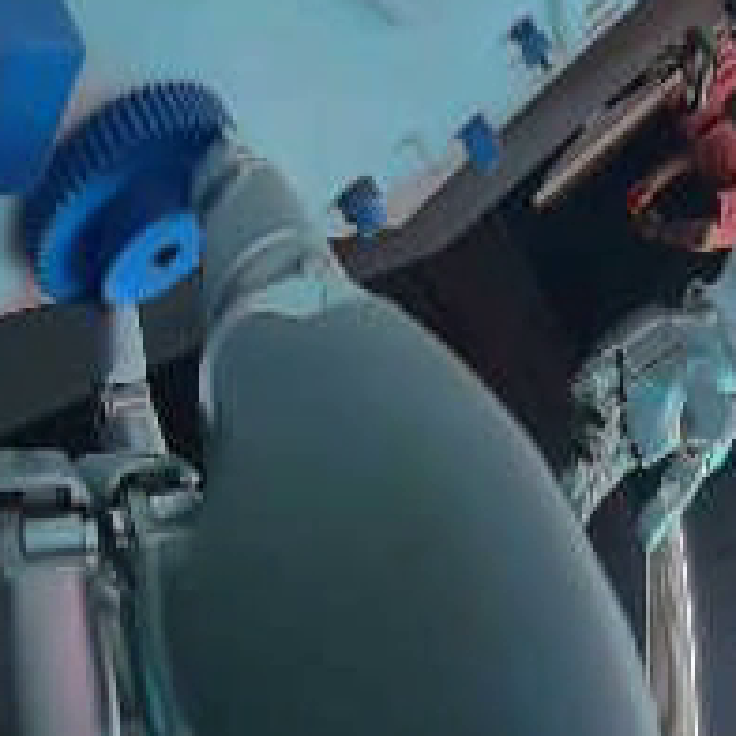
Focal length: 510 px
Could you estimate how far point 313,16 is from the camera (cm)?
It's 12.7 centimetres away.

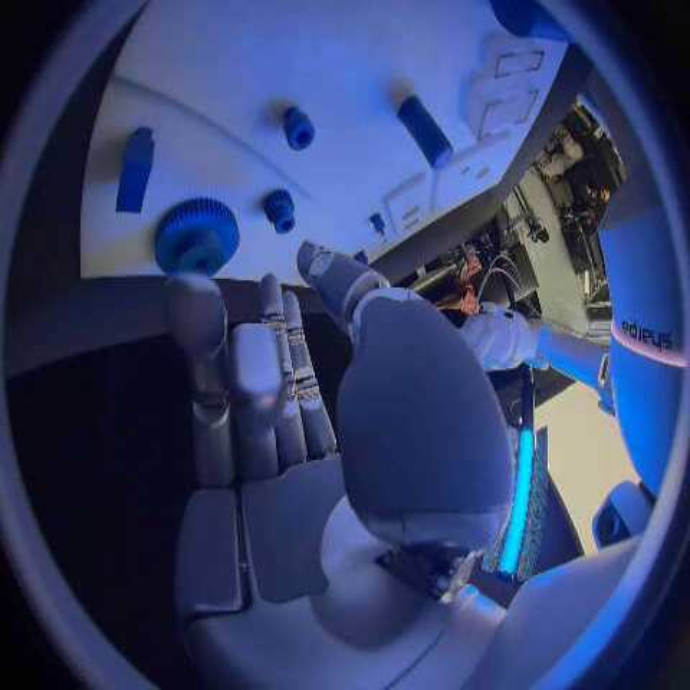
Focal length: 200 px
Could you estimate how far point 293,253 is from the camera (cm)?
It's 21.4 centimetres away.

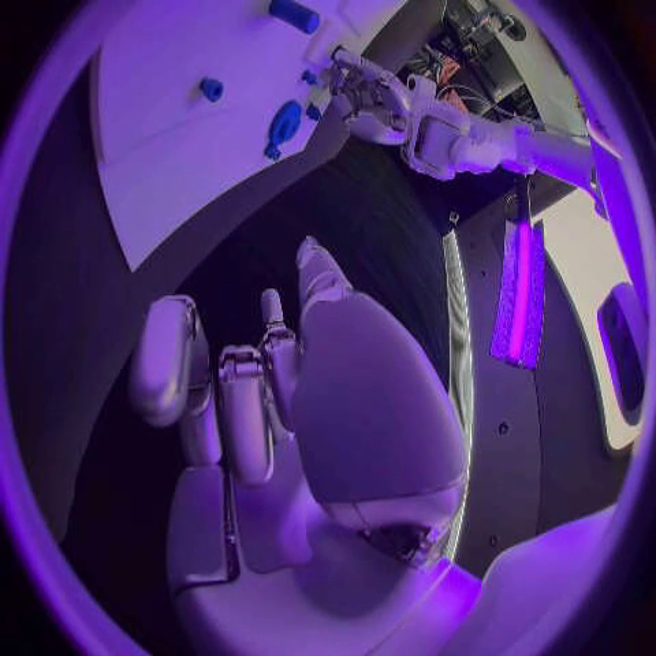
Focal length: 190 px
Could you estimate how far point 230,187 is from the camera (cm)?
It's 22.0 centimetres away.

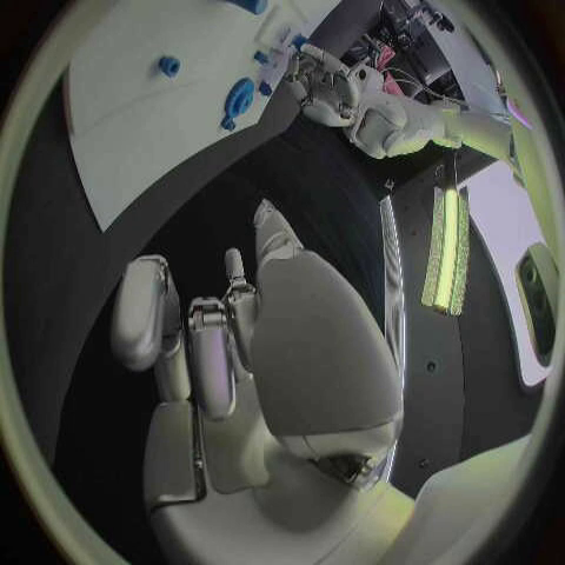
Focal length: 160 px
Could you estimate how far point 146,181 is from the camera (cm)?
It's 15.2 centimetres away.

